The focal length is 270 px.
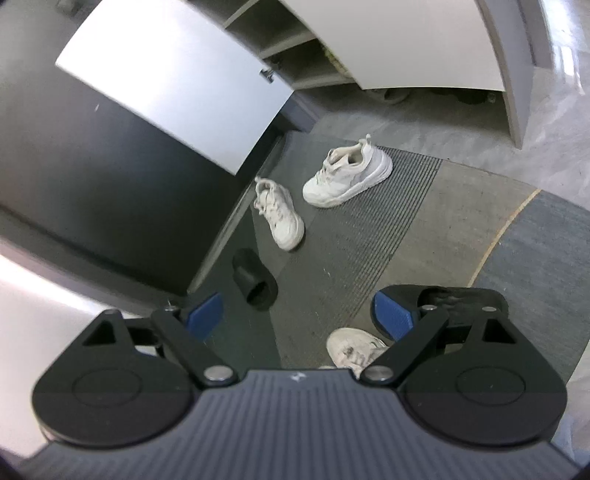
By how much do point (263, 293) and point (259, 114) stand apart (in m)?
0.618

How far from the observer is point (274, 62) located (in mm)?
847

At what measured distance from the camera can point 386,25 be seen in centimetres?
38.3

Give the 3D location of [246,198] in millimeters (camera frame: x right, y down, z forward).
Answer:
(-234, -147, 1159)

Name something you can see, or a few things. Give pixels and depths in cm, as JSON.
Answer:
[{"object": "blue-grey mat", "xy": [535, 251], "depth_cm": 37.6}, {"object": "dark wall", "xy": [92, 185], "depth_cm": 83.6}, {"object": "black slide", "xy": [255, 283], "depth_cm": 81.7}, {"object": "open door", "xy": [173, 92], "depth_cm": 72.3}]

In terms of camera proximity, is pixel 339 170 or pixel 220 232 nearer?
pixel 339 170

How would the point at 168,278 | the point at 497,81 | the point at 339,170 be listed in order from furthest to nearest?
the point at 168,278
the point at 339,170
the point at 497,81

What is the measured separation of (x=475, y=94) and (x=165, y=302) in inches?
52.72

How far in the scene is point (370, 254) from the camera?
2.127 feet

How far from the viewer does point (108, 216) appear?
90.9 centimetres

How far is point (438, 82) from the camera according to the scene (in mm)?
454

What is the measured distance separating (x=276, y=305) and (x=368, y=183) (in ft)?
1.437

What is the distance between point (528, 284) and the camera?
36.6 centimetres

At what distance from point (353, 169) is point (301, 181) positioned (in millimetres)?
298

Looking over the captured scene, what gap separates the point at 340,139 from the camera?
2.957 ft

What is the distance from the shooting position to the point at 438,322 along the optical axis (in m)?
0.077

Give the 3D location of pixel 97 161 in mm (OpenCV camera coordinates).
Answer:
(-785, -272, 820)
